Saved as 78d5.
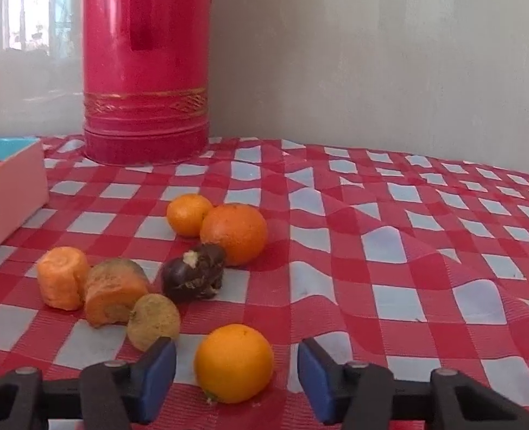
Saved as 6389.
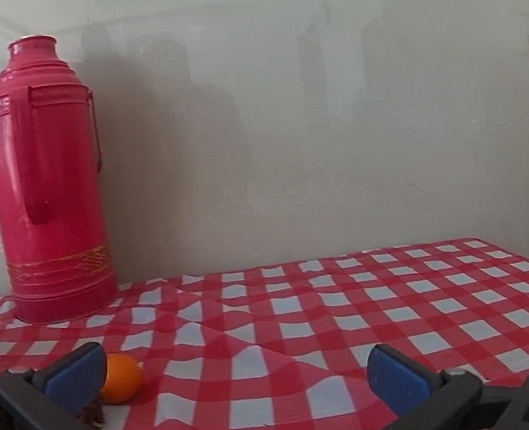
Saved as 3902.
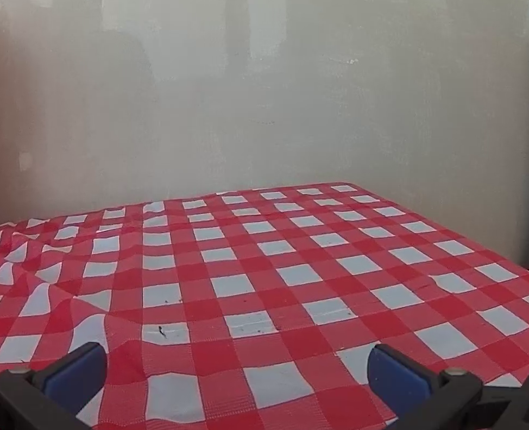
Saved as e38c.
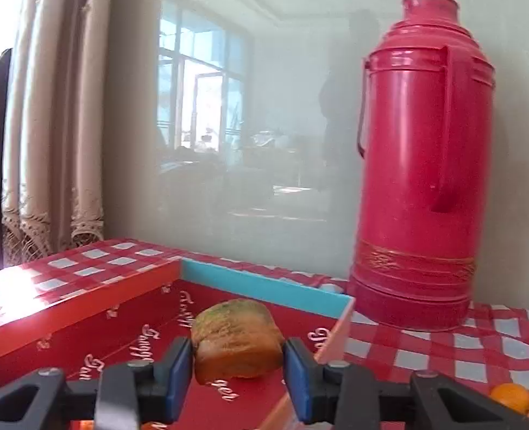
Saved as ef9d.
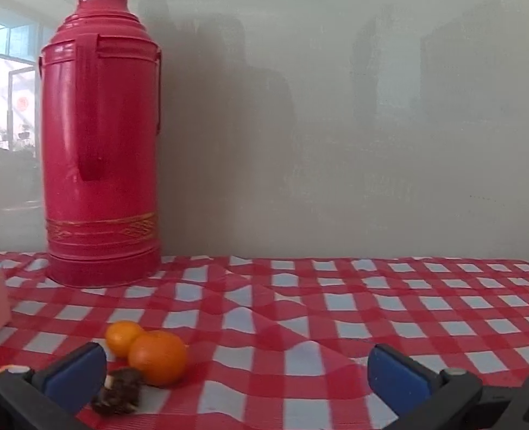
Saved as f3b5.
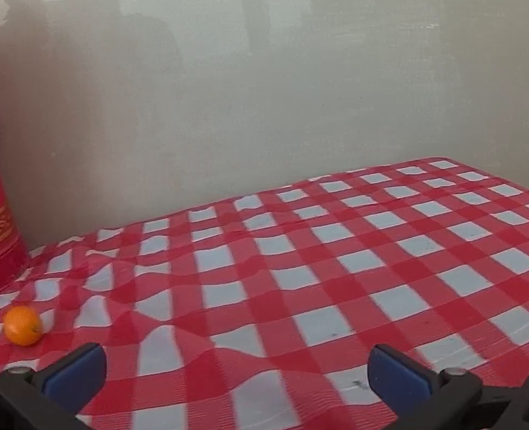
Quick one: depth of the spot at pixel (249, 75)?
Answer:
about 49.5 centimetres
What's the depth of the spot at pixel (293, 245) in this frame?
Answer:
about 36.2 centimetres
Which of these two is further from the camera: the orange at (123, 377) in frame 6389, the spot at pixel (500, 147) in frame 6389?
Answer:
the spot at pixel (500, 147) in frame 6389
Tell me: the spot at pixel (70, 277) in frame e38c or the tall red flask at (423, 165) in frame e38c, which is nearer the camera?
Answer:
the tall red flask at (423, 165) in frame e38c
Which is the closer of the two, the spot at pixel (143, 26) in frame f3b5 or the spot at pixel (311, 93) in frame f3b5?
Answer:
the spot at pixel (143, 26) in frame f3b5
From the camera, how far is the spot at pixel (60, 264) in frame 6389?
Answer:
about 44.1 centimetres
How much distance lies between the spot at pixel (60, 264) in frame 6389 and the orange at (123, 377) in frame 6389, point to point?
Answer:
about 22.8 centimetres
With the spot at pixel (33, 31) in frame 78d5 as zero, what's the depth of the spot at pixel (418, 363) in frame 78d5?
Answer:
about -30.9 centimetres
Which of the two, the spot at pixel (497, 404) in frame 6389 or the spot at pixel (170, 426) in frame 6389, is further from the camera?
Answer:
the spot at pixel (170, 426) in frame 6389
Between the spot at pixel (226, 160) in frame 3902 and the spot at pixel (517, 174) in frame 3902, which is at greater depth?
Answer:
the spot at pixel (517, 174) in frame 3902
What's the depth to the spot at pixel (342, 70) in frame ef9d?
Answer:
about 55.2 centimetres
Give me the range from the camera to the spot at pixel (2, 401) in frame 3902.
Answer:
about 6.6 centimetres
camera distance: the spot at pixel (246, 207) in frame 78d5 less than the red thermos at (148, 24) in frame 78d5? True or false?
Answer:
true
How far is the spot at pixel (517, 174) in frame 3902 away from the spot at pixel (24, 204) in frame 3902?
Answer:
about 98.0 centimetres
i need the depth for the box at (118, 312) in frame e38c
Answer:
about 30.0 centimetres
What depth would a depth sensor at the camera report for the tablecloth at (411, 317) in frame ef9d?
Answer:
about 38.4 centimetres
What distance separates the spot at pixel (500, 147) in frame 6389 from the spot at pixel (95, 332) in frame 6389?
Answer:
about 71.1 centimetres
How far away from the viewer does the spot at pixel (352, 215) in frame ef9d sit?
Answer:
about 58.8 centimetres
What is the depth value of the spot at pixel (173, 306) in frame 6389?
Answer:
about 45.5 centimetres
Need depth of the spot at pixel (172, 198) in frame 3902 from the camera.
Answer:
about 59.9 centimetres
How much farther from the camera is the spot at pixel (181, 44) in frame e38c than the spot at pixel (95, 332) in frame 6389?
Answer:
24.6 centimetres
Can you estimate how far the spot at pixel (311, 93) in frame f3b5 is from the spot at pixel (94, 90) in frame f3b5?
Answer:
about 27.8 centimetres
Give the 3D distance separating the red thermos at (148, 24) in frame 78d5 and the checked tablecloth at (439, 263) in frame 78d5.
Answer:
about 32.3 centimetres
